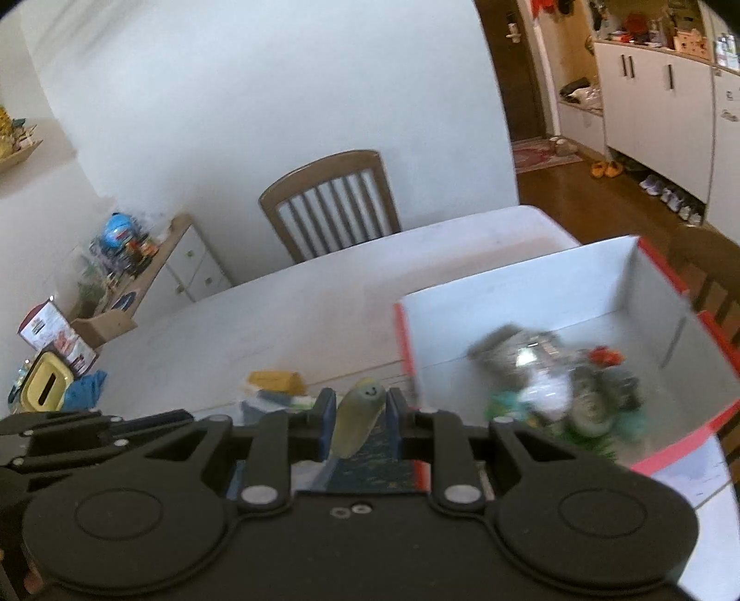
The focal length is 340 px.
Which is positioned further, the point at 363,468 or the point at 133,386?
the point at 133,386

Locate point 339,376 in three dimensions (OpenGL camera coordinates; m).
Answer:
(-0.031, -0.077, -0.434)

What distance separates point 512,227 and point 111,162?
1.435 m

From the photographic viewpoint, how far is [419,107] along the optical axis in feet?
3.452

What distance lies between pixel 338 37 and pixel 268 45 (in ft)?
0.769

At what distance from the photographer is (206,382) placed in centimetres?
51.4

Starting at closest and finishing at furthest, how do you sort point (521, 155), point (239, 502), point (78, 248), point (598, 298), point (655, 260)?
point (239, 502) → point (655, 260) → point (598, 298) → point (78, 248) → point (521, 155)

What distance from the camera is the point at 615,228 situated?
1.495 meters

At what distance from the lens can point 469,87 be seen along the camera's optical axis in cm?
99.9

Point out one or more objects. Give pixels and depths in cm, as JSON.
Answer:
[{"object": "pale smiley toy", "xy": [359, 416], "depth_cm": 14.9}, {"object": "blue speckled mat", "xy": [370, 467], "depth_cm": 33.0}]

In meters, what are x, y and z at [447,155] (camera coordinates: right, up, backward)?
(0.318, 0.606, -1.175)

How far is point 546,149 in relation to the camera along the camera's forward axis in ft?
7.629

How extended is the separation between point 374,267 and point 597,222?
171.1 cm

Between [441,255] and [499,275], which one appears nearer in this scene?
[499,275]

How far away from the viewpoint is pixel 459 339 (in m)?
0.365

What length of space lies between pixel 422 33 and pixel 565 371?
117.1 cm

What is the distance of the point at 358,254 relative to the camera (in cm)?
62.2

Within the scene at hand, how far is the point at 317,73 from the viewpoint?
37.12 inches
